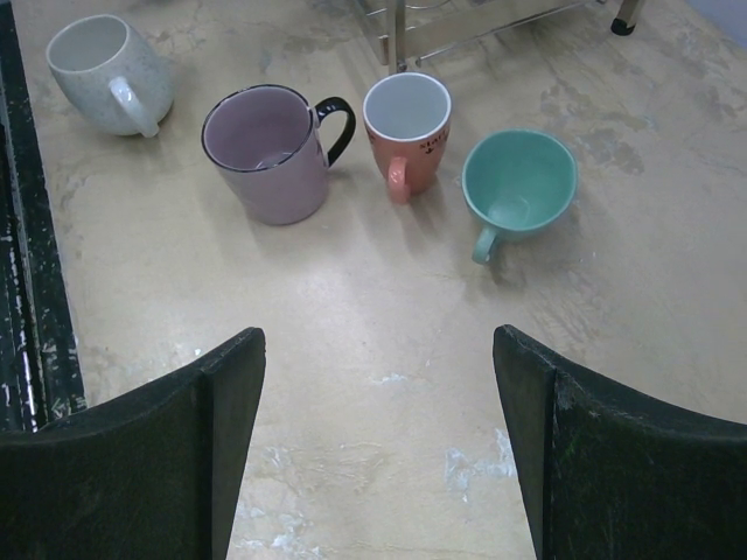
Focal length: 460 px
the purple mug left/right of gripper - Left
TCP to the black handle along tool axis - 26.2 cm
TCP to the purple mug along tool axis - 27.8 cm
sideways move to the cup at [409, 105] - Right 2.4 cm
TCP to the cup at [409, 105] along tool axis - 26.9 cm
